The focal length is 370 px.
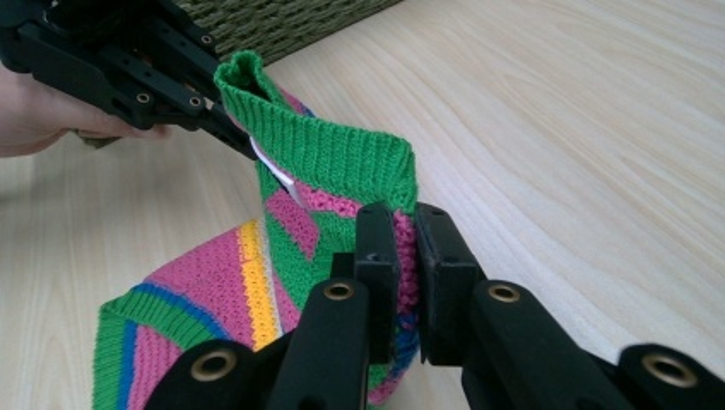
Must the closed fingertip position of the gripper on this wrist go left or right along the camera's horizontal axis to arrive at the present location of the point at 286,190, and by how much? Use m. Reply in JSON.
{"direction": "left", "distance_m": 0.042}

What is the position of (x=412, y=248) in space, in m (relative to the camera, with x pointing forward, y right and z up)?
(0.094, 0.013, -0.011)

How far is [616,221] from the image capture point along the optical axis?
0.653 ft

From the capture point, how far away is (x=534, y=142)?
23.6 centimetres

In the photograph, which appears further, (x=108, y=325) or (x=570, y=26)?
(x=570, y=26)

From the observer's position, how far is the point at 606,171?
216 mm

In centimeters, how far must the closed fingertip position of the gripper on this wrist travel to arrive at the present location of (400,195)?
1.0

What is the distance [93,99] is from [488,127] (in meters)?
0.226

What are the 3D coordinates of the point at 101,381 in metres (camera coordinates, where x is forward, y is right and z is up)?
(0.201, -0.142, -0.097)

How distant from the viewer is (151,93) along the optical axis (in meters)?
0.178

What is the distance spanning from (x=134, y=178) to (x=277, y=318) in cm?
18.7

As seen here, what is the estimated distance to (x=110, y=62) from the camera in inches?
6.65

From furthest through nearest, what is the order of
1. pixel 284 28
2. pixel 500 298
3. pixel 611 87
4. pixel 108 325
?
pixel 284 28 > pixel 611 87 > pixel 108 325 > pixel 500 298

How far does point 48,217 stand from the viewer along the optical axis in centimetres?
29.1

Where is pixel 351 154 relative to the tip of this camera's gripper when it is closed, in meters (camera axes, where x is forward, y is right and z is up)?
(0.007, -0.012, 0.023)

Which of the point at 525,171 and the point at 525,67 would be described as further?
the point at 525,67

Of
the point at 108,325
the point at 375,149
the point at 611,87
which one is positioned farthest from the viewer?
the point at 611,87

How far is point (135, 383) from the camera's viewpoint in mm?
193

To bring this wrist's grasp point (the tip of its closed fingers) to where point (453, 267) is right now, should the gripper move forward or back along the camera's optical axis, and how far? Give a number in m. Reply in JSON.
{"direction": "back", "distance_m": 0.039}

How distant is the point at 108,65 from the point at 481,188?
0.204 m

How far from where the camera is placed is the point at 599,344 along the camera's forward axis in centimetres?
17.0

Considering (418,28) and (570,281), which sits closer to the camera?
(570,281)

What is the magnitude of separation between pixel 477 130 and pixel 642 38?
14.3 centimetres

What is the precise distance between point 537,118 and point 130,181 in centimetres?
30.7

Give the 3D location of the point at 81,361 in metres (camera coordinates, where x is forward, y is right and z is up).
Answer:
(0.219, -0.167, -0.093)

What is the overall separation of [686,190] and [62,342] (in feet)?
1.229

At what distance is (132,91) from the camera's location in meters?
0.172
